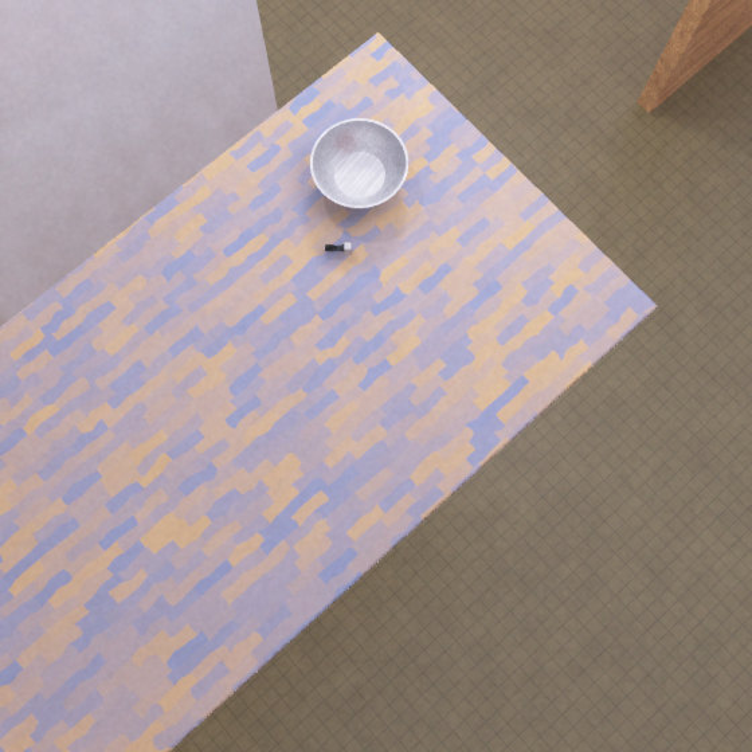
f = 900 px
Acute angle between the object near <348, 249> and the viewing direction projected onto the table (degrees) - 90°
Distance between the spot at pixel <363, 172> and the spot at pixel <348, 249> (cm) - 10.9 cm
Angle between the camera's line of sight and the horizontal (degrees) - 76°
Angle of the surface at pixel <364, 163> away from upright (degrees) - 90°
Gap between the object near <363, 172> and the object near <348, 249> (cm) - 3.9 cm
